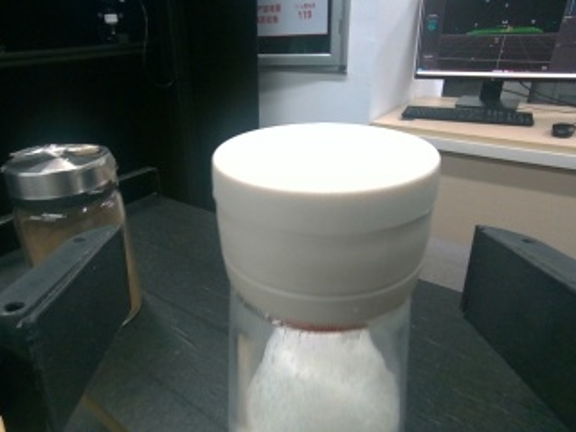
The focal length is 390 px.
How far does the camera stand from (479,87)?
5.531ft

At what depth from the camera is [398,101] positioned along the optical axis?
5.233 ft

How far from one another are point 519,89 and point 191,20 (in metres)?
1.303

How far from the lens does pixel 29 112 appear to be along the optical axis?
1.139 m

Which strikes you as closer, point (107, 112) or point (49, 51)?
point (49, 51)

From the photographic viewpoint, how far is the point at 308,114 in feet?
5.073

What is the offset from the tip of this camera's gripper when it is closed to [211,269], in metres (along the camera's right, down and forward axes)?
(-0.061, 0.035, 0.193)

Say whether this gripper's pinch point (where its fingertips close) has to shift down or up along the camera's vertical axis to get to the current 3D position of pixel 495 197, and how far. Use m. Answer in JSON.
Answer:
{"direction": "up", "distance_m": 0.067}

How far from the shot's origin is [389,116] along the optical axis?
1.501 m

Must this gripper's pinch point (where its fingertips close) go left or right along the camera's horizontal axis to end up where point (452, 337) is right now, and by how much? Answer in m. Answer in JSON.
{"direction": "right", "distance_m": 0.099}

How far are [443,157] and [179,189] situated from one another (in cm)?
100.1

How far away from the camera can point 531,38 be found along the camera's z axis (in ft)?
4.673

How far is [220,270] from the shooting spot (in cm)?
30.4

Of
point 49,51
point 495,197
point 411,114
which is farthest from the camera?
point 411,114

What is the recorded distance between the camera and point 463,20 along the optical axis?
148.5 centimetres

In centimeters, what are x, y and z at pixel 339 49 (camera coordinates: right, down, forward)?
(17.5, -57.6, 136.6)

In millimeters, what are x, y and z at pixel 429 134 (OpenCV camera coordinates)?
(467, -273, 1337)

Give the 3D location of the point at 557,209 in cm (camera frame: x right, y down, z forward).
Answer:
(78.7, -1.9, 120.2)

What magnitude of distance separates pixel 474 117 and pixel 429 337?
135.8 centimetres

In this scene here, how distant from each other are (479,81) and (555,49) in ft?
0.790

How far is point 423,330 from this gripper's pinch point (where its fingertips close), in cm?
17.5

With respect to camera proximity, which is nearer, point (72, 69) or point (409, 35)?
point (72, 69)

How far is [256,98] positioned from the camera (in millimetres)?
1531

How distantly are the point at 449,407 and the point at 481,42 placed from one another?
1.615 m

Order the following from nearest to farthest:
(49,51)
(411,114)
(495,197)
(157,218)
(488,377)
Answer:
(488,377), (157,218), (49,51), (495,197), (411,114)

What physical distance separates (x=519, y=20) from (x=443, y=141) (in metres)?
0.550

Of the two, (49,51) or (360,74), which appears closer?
(49,51)
